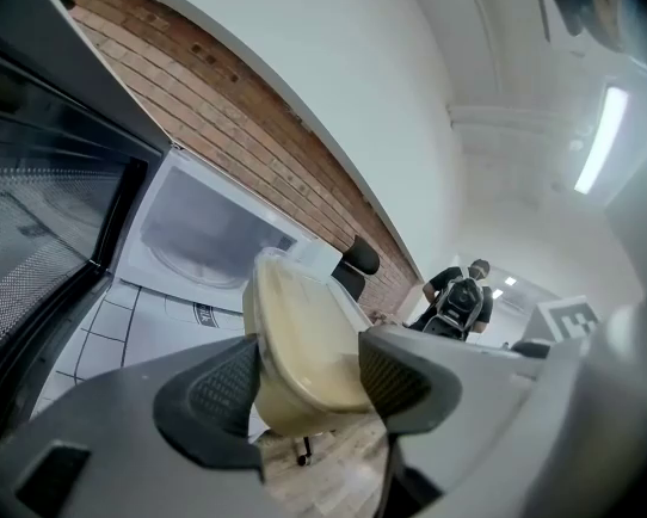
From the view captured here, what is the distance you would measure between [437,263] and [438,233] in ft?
2.284

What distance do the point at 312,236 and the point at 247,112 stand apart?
1.964 ft

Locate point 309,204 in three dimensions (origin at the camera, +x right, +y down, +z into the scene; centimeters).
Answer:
(-6.9, -28.4, 90.8)

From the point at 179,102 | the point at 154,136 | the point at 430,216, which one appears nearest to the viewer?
the point at 154,136

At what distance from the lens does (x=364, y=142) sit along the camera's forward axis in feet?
2.607

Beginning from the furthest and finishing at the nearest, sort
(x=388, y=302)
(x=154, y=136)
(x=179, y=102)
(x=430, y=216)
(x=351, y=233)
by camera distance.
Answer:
(x=388, y=302) → (x=430, y=216) → (x=351, y=233) → (x=179, y=102) → (x=154, y=136)

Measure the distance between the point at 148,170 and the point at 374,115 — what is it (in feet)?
3.289

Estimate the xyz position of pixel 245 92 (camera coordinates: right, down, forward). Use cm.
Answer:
(-28.9, -64.7, 49.3)

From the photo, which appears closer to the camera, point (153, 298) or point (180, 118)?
point (153, 298)

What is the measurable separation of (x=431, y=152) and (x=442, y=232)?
1204 mm

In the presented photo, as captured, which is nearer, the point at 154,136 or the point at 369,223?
the point at 154,136

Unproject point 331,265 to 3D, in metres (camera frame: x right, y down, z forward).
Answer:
(0.020, 0.017, 0.449)

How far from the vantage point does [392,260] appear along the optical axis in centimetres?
179.7

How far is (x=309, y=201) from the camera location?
0.899 metres

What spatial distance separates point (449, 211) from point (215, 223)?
8.532ft

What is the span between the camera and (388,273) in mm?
1877

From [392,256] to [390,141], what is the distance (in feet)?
3.623

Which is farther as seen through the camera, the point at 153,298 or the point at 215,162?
the point at 215,162

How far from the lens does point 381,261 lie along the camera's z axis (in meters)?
1.663

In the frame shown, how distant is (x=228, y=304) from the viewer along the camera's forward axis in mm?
351

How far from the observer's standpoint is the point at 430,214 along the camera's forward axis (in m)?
1.658

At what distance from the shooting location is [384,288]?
1.968m

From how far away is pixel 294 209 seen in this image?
862 mm
